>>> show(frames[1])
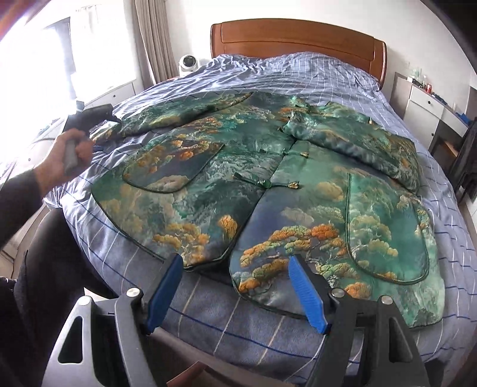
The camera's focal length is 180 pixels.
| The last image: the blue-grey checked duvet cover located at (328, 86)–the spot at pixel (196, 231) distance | 1127 millimeters |
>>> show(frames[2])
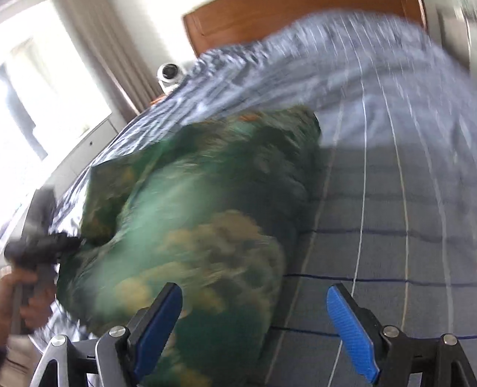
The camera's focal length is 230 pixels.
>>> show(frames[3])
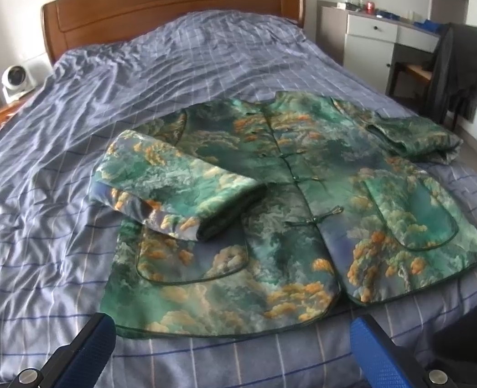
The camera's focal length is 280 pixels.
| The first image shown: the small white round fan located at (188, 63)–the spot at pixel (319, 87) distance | 1740 millimeters |
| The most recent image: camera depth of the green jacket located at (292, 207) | 384 millimeters |
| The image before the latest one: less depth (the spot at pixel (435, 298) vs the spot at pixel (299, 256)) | the spot at pixel (435, 298) |
